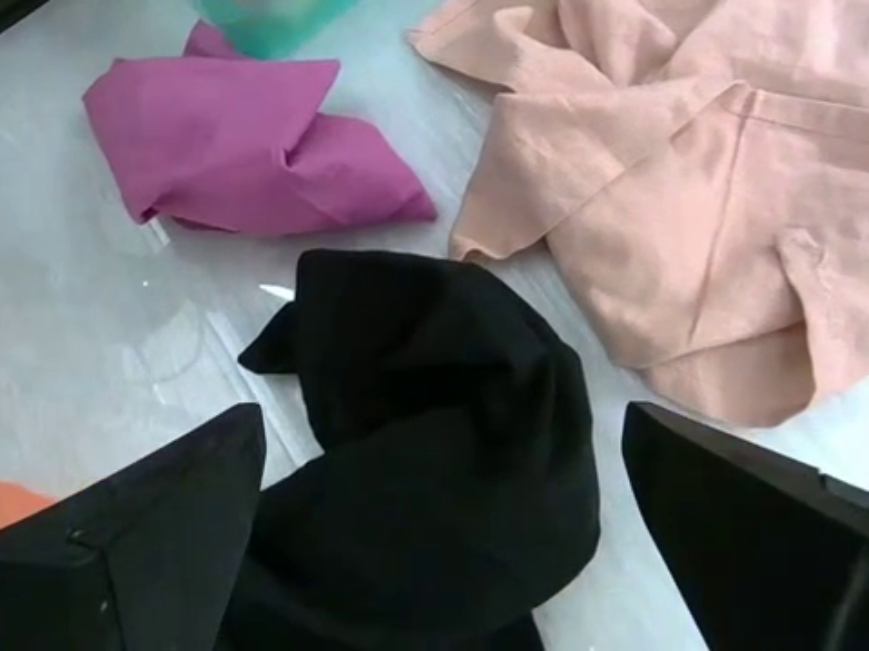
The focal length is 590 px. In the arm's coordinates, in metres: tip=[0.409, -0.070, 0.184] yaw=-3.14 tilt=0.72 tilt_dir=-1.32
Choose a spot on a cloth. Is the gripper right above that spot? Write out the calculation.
Cloth: at (436, 434)
Where the gripper would land: (487, 483)
Error right in the image ≈ -0.020 m
Error up in the image ≈ 0.020 m
Image right, in the arm's axes = (cos(yaw), sin(yaw)) = (cos(-3.14), sin(-3.14)) = (-1.000, -0.002)
Image up, in the arm's axes = (-sin(yaw), cos(yaw)) = (0.002, -1.000)
Move = error right × image right + error up × image up = -0.020 × (-1.000, -0.002) + 0.020 × (0.002, -1.000) = (0.020, -0.020) m
Goal = tip + move = (0.409, -0.070) + (0.020, -0.020) = (0.429, -0.090) m
Distance to move = √(0.020² + (-0.020)²) = 0.028 m
Lined up (within 0.02 m)? 0.028 ≥ 0.02, so no
